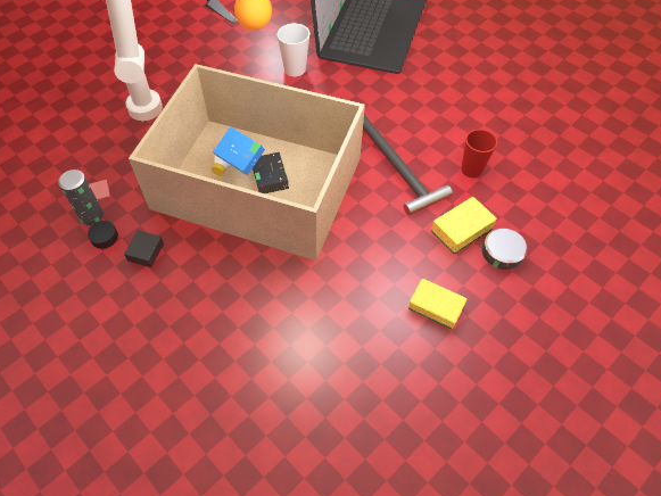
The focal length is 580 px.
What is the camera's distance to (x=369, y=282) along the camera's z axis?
1181 mm

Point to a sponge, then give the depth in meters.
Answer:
(437, 304), 1.122 meters

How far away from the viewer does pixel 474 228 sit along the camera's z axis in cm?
121.0

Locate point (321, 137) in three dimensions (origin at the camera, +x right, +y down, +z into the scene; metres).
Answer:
(-0.022, -0.257, 1.333)

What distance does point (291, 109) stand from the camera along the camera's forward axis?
1.291 m

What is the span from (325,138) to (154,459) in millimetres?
769

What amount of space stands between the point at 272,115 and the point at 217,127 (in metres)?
0.165

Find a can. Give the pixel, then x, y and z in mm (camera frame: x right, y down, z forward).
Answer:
[81,197], at (-517, -105, 1165)

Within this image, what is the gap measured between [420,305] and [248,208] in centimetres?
38.4

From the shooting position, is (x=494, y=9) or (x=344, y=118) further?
(x=494, y=9)

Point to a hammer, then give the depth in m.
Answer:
[406,173], 1.308 m

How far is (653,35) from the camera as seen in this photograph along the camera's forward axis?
161.4cm

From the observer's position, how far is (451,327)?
3.675ft

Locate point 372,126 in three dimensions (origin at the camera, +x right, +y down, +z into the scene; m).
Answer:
(0.099, -0.289, 1.384)

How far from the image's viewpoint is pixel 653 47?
1.588m

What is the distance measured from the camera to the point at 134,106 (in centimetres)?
140.0

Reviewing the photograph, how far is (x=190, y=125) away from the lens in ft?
4.368

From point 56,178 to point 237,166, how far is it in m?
0.446
